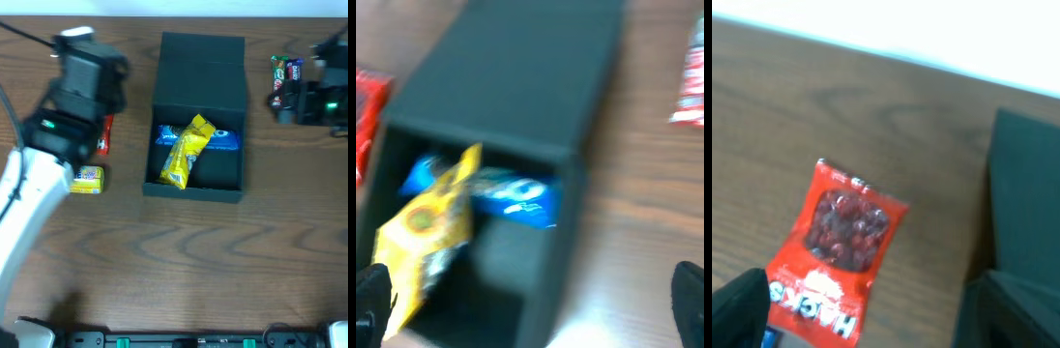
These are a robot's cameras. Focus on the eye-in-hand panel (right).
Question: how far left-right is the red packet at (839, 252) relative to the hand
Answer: 3.0 cm left

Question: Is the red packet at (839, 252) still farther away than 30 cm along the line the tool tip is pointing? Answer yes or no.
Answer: No

